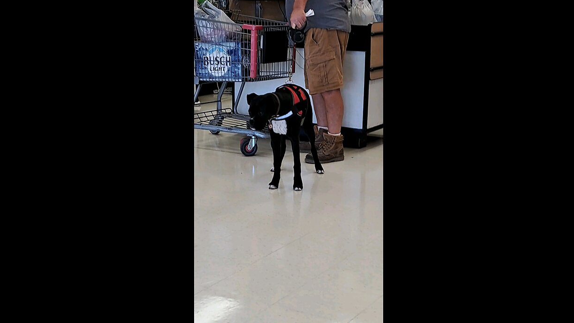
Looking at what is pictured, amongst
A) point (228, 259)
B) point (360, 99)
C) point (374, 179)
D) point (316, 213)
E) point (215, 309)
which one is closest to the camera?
point (215, 309)

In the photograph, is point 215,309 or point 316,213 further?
point 316,213

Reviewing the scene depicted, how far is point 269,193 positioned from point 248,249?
91 cm

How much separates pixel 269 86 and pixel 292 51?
0.55 meters

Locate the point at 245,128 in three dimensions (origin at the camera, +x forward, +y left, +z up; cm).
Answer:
(484, 31, 24)

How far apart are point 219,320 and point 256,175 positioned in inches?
79.4

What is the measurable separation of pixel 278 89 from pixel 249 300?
161 cm

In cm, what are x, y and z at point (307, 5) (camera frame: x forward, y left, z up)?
(415, -13, 98)

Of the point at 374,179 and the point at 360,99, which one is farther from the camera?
the point at 360,99

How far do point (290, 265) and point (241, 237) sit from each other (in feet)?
1.31

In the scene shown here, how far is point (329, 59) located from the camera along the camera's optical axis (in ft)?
13.7

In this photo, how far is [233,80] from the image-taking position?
173 inches

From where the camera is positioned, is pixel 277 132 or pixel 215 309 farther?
pixel 277 132

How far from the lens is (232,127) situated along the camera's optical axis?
15.2 feet

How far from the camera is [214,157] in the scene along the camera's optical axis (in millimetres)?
4451

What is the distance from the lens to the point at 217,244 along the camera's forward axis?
2.72m

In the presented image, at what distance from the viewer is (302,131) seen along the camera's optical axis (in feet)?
16.0

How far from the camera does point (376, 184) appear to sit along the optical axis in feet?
12.3

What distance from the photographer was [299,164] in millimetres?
3578

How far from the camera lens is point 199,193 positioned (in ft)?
11.6

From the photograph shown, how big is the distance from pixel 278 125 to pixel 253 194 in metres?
0.39

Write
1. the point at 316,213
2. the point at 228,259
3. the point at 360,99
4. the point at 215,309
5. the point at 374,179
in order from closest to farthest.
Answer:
1. the point at 215,309
2. the point at 228,259
3. the point at 316,213
4. the point at 374,179
5. the point at 360,99

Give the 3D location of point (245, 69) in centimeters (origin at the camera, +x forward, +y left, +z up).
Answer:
(440, 28, 61)
